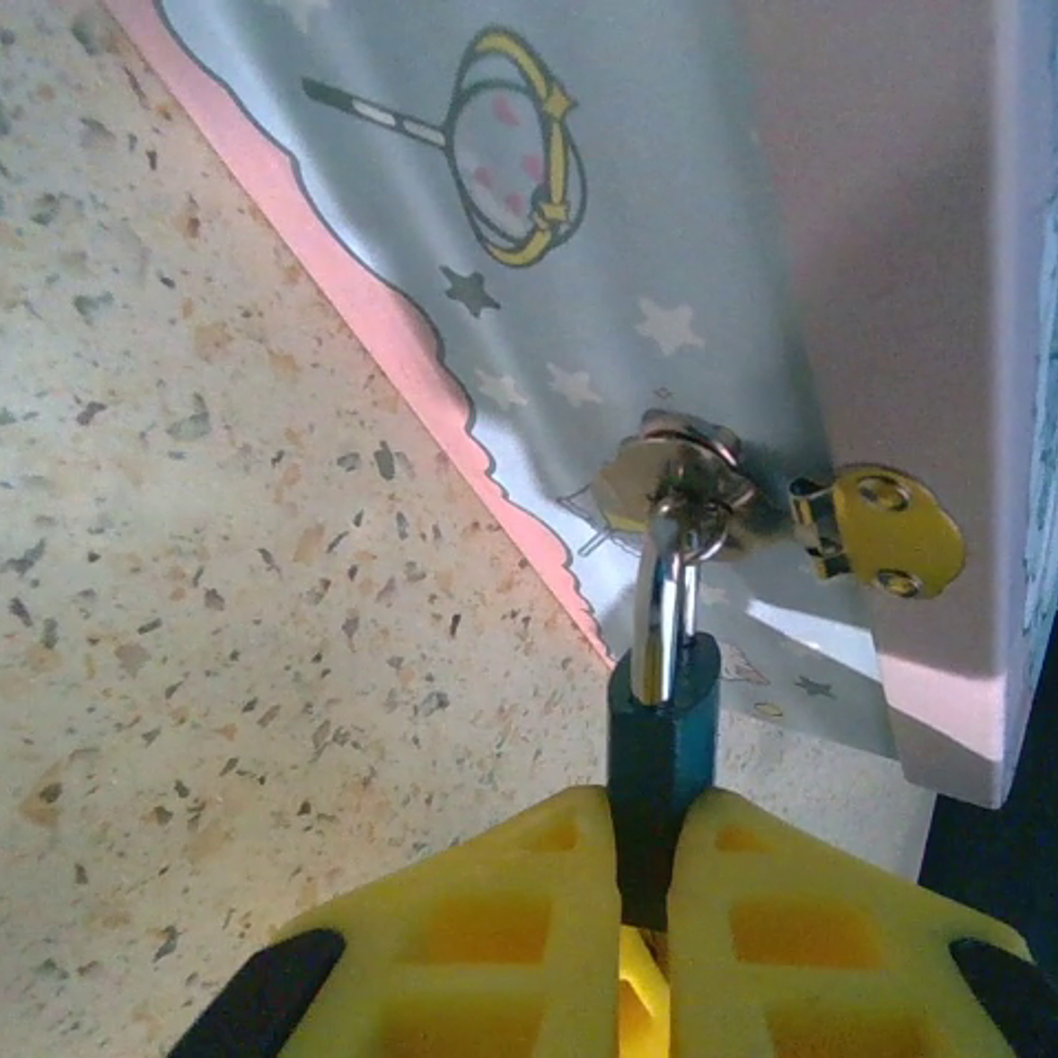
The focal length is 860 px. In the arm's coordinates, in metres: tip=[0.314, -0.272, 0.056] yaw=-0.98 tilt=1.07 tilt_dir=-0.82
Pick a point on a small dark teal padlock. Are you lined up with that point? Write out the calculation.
Small dark teal padlock: at (660, 715)
Where the gripper would land if lowered straight down: (349, 730)
Error right in the image ≈ -0.004 m
Error up in the image ≈ 0.019 m
Image right, in the arm's axes = (cos(yaw), sin(yaw)) = (cos(-0.98), sin(-0.98)) = (0.557, -0.830)
Image up, in the arm's axes = (-sin(yaw), cos(yaw)) = (0.830, 0.557)
Move = error right × image right + error up × image up = -0.004 × (0.557, -0.830) + 0.019 × (0.830, 0.557) = (0.014, 0.014) m
New position = tip + move = (0.314, -0.272) + (0.014, 0.014) = (0.328, -0.258) m
Length of the move = √(0.014² + 0.014²) = 0.01980 m
Lined up (within 0.02 m)? 0.01980 < 0.02, so yes
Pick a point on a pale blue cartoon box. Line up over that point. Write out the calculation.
Pale blue cartoon box: at (854, 265)
Where the gripper would land if lowered straight down: (349, 730)
Error right in the image ≈ -0.007 m (measured parallel to the ground, though from here the point appears right of the landing spot)
Error up in the image ≈ 0.061 m
Image right, in the arm's axes = (cos(yaw), sin(yaw)) = (cos(-0.98), sin(-0.98)) = (0.557, -0.830)
Image up, in the arm's axes = (-sin(yaw), cos(yaw)) = (0.830, 0.557)
Move = error right × image right + error up × image up = -0.007 × (0.557, -0.830) + 0.061 × (0.830, 0.557) = (0.047, 0.040) m
New position = tip + move = (0.314, -0.272) + (0.047, 0.040) = (0.361, -0.232) m
Length of the move = √(0.047² + 0.040²) = 0.062 m
Lined up already (within 0.02 m)? 0.062 ≥ 0.02, so no
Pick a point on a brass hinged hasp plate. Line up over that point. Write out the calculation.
Brass hinged hasp plate: at (880, 532)
Where the gripper would land if lowered straight down: (349, 730)
Error right in the image ≈ 0.013 m
Error up in the image ≈ 0.036 m
Image right, in the arm's axes = (cos(yaw), sin(yaw)) = (cos(-0.98), sin(-0.98)) = (0.557, -0.830)
Image up, in the arm's axes = (-sin(yaw), cos(yaw)) = (0.830, 0.557)
Move = error right × image right + error up × image up = 0.013 × (0.557, -0.830) + 0.036 × (0.830, 0.557) = (0.037, 0.009) m
New position = tip + move = (0.314, -0.272) + (0.037, 0.009) = (0.351, -0.263) m
Length of the move = √(0.037² + 0.009²) = 0.038 m
Lined up already (within 0.02 m)? 0.038 ≥ 0.02, so no
